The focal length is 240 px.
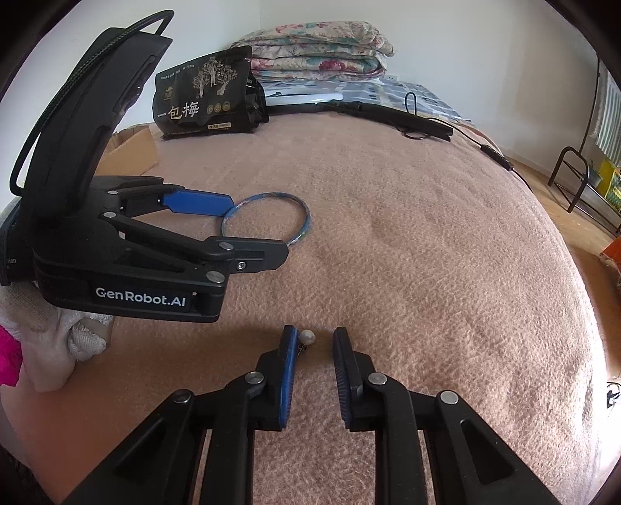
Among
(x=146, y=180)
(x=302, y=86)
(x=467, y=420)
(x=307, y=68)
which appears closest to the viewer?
(x=467, y=420)

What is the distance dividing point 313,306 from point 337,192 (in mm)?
113

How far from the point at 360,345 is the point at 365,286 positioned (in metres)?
0.038

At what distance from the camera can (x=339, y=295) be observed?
139 millimetres

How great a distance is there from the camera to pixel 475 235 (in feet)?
0.550

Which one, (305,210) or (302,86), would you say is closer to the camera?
(305,210)

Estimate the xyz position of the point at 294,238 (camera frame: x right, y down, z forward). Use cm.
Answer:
(-1.2, -2.2, 16.4)

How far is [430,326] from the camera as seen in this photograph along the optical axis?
124mm

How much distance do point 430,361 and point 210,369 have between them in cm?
11.8

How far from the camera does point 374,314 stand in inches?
5.11

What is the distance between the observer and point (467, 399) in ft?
0.309

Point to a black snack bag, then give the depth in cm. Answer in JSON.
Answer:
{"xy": [202, 97], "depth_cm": 29.6}

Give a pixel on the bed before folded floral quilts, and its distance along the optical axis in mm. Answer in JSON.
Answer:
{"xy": [388, 207], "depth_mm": 187}

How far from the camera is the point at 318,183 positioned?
21.1 cm

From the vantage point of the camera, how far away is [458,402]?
5.9 cm

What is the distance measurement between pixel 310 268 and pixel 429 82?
1610 mm

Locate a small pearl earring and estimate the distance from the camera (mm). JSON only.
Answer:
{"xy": [308, 336], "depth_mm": 121}

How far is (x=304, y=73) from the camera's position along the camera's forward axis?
0.804m

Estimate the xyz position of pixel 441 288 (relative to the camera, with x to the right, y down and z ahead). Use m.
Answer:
(0.083, 0.012, 0.138)

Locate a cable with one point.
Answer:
[470, 138]

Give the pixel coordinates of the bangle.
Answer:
(307, 217)

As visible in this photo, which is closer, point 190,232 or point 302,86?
point 190,232

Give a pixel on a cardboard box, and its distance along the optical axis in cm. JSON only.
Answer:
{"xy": [131, 152], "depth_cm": 23.2}
